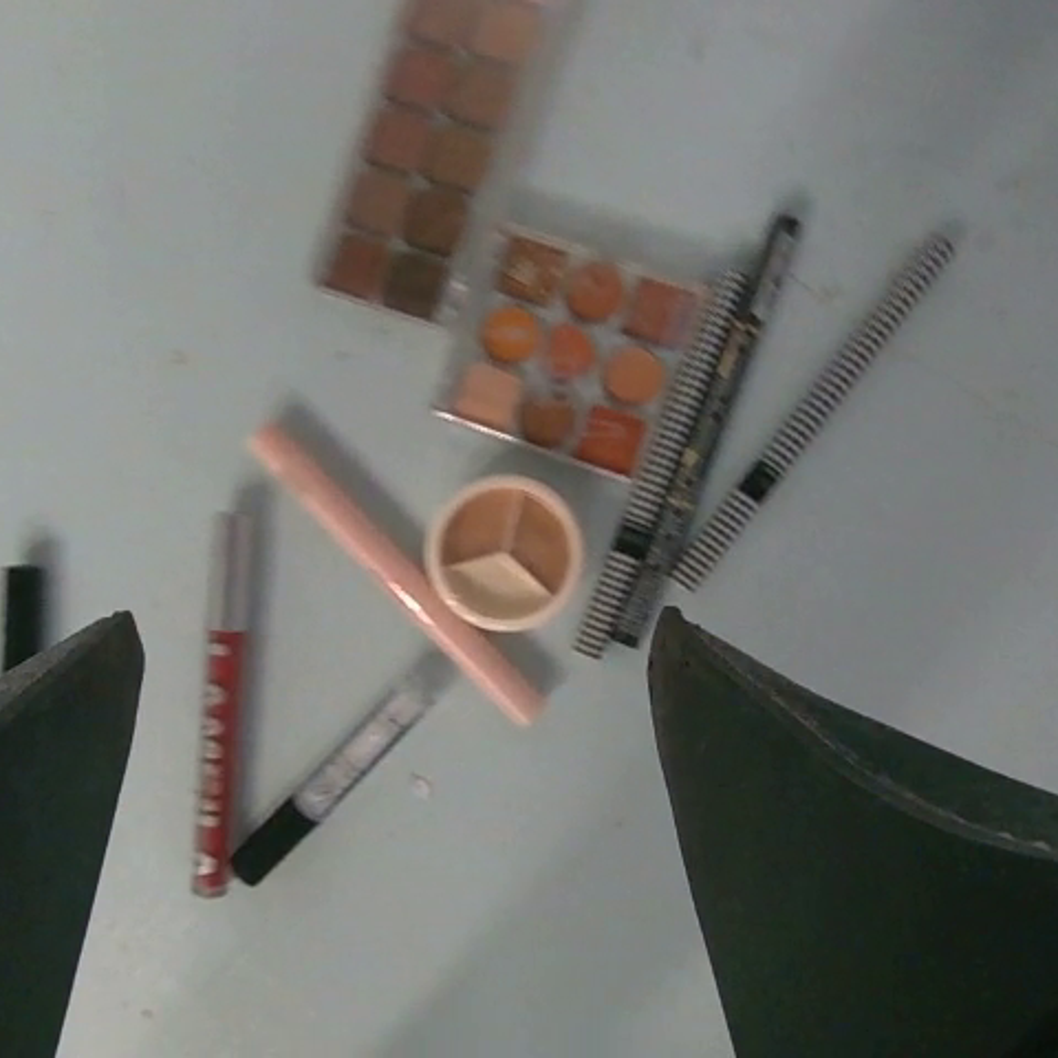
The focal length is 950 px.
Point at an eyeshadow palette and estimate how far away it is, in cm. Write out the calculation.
Pixel: (428, 159)
Edges: (367, 121), (499, 165)
Size in pixels = sqrt((499 - 367)^2 + (165 - 121)^2) = 139 px
Real size: about 4.6 cm
Depth = focal length * real size / size in pixels = 950 * 4.6 / 139 = 31.4 cm
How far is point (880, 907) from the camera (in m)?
0.078
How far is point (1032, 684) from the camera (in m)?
0.289
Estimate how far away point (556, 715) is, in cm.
31.3
